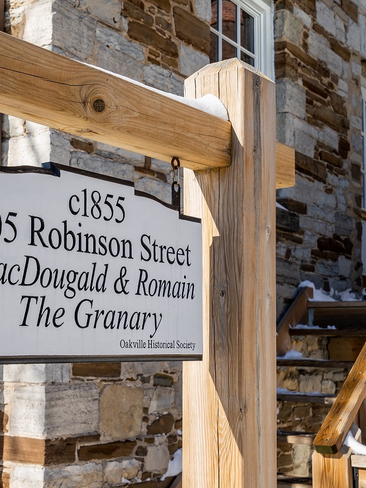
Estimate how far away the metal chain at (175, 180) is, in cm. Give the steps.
Edge pixels: (175, 156), (176, 209)
Real span ≈ 14.6 cm
Span in the image = sqrt((176 - 175)^2 + (209 - 156)^2) = 53 px
Focal length ≈ 750 px
Depth = focal length * real span / span in the image = 750 * 14.6 / 53 = 206.6 cm
